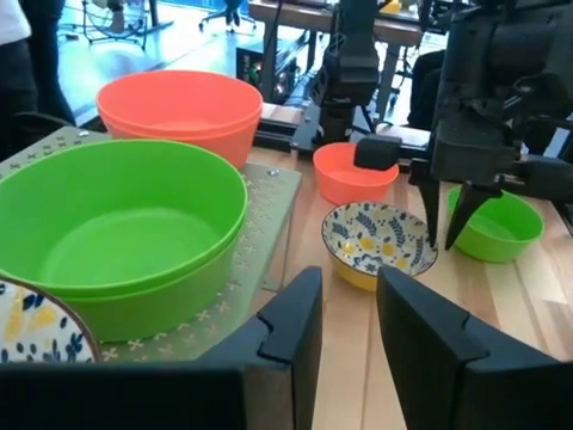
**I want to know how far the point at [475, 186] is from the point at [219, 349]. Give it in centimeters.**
Roughly 32.5 cm.

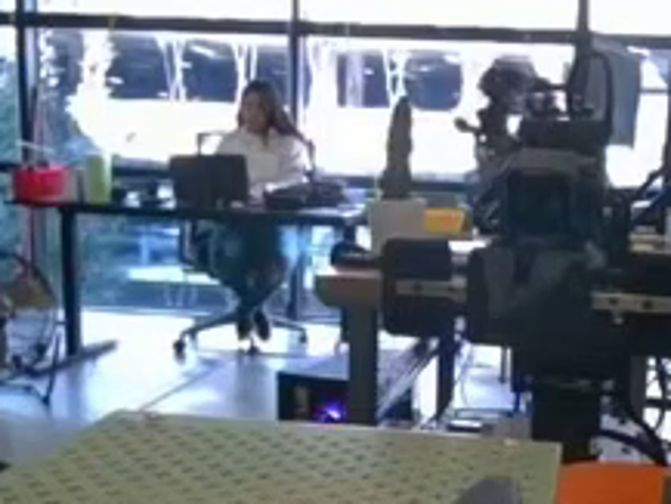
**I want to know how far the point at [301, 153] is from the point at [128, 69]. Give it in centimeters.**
Roughly 100.6 cm.

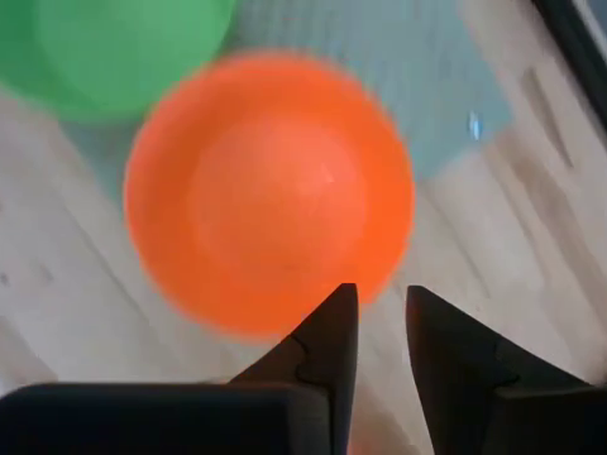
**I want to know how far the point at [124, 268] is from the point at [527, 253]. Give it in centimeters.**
Roughly 35.7 cm.

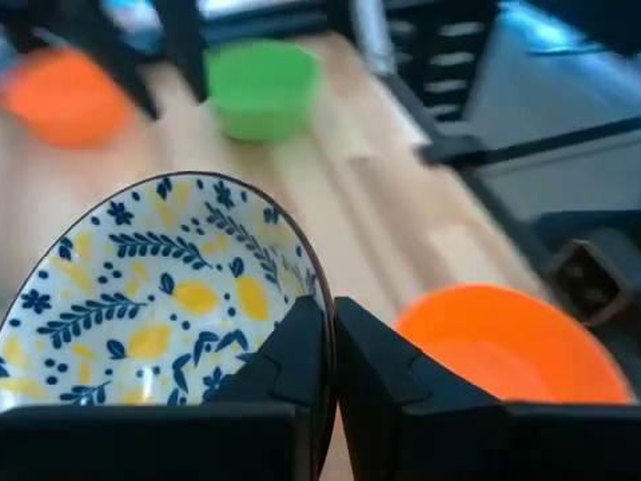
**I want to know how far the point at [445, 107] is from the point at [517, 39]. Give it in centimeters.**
Roughly 187.7 cm.

